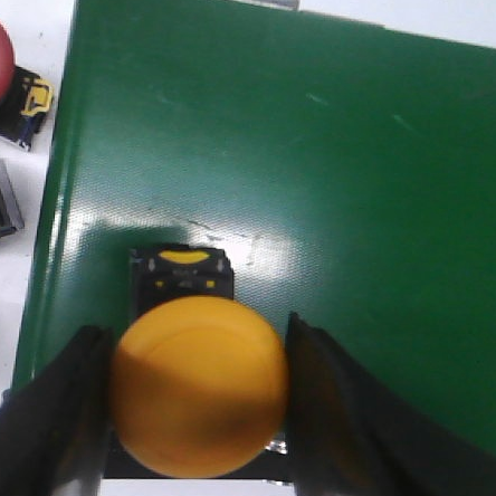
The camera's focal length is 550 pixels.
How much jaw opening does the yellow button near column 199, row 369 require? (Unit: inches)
~1.5 inches.
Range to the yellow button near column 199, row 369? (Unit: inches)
~4.5 inches.
